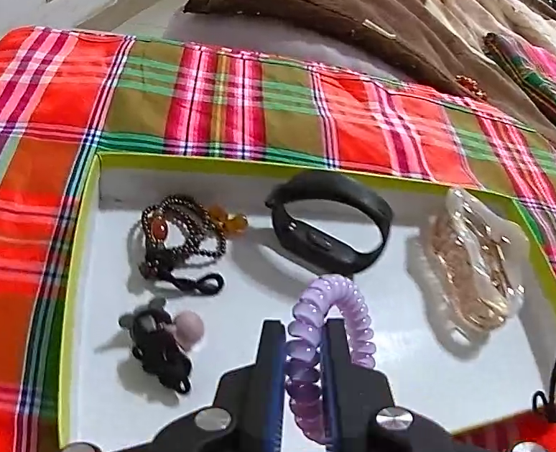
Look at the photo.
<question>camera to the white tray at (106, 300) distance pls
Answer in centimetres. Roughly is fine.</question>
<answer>20 cm.</answer>
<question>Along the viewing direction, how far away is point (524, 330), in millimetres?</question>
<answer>255 mm.</answer>
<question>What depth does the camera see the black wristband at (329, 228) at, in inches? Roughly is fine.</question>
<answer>10 in.</answer>
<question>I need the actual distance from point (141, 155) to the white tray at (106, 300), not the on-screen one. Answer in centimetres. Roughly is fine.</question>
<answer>8 cm.</answer>
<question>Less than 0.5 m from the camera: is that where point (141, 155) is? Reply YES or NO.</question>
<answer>YES.</answer>
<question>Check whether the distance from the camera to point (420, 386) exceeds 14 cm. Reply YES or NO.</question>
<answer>YES.</answer>
